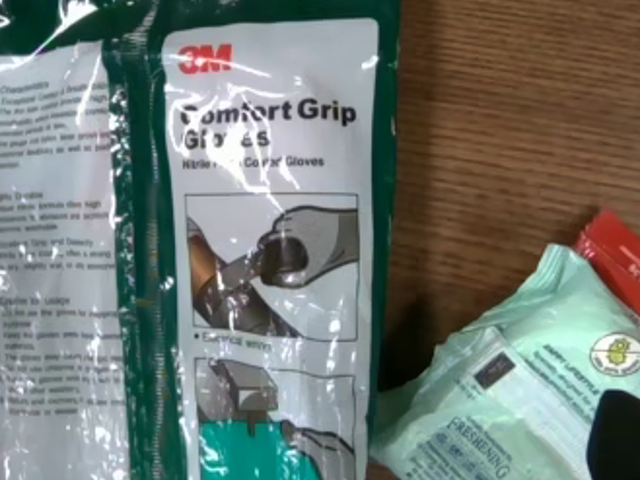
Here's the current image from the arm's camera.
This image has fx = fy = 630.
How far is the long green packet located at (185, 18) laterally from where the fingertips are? Roughly 2.9 cm to the left.
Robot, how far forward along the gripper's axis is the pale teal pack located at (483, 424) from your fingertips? It's 5.5 cm.
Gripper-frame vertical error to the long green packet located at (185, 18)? Move the gripper 4.1 cm up.
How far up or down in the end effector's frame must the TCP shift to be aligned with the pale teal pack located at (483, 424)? Go 5.6 cm down.
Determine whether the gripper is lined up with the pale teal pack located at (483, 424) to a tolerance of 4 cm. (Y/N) N
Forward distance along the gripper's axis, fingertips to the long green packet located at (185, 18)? Close to 11.2 cm.
